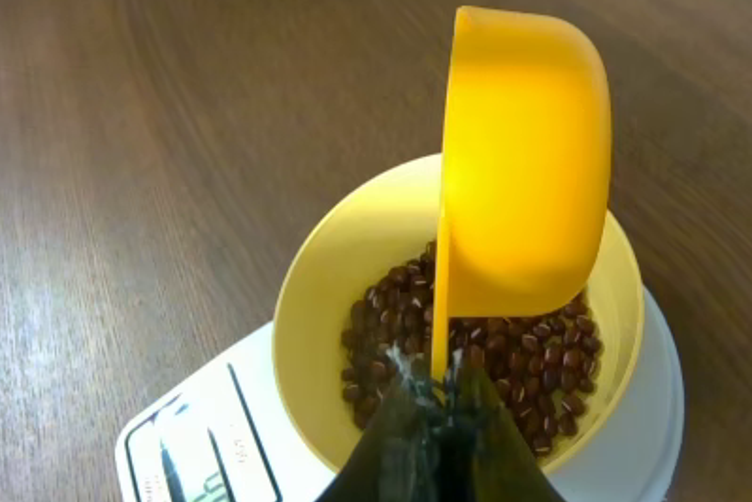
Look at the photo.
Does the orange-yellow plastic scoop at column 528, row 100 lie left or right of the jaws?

That's right.

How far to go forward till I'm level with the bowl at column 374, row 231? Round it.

The bowl at column 374, row 231: 5in.

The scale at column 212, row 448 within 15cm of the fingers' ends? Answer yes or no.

No.

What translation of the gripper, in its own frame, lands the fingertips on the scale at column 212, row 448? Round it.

Move 4in left, 5in down and 4in forward.

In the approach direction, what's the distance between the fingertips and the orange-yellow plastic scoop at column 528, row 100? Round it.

Looks like 1in.

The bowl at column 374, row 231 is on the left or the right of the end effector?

Left, no doubt.

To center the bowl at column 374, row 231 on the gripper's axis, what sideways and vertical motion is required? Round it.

It's 1in left and 2in down.

